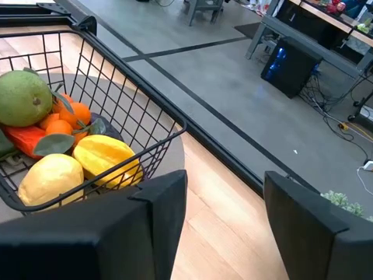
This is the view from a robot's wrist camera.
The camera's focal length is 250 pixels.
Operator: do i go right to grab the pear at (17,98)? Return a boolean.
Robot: false
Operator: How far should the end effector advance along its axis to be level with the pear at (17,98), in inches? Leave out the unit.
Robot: 9.3
